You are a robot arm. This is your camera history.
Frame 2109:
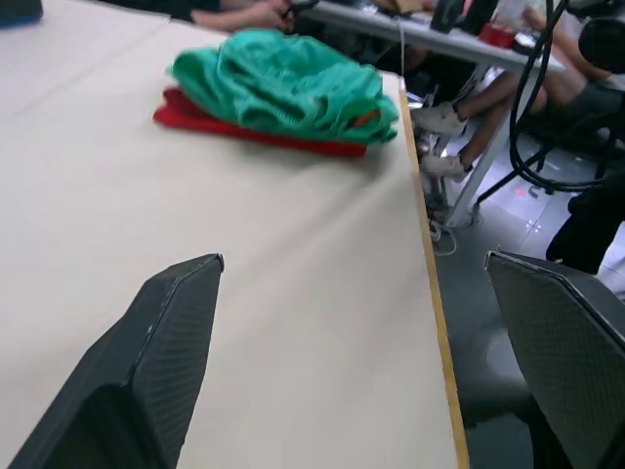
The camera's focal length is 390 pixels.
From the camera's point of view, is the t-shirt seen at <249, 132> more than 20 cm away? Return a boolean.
True
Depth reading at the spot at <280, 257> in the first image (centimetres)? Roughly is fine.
26 cm
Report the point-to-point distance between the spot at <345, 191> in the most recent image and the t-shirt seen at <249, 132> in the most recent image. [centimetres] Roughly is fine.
12 cm
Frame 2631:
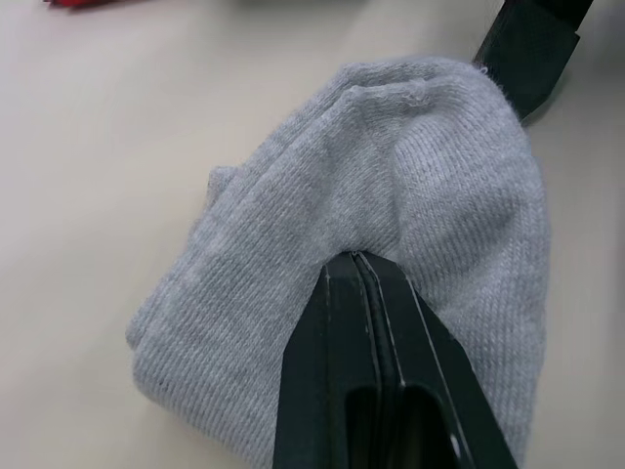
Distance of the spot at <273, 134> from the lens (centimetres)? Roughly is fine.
10 cm
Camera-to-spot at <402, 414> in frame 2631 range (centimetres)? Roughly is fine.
6 cm
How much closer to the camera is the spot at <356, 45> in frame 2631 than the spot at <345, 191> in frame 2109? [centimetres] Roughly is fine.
19 cm
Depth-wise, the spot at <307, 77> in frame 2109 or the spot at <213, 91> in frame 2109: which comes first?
The spot at <213, 91> in frame 2109
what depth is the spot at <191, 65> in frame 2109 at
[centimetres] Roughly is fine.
37 cm
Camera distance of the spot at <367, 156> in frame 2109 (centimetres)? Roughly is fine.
40 cm
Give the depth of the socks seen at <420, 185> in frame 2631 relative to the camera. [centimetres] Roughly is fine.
9 cm
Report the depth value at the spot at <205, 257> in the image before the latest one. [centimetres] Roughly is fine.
10 cm
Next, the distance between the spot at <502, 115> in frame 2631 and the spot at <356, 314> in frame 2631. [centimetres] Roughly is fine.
6 cm
